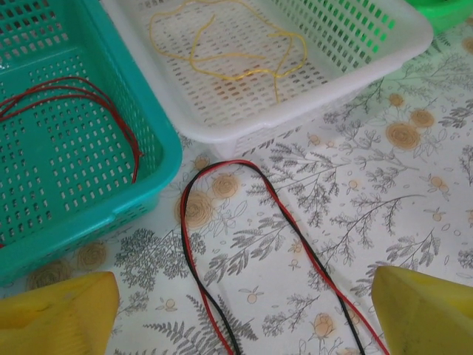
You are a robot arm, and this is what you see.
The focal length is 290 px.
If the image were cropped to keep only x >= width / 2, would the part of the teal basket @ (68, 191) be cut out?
yes

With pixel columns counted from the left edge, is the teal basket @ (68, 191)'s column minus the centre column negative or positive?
negative

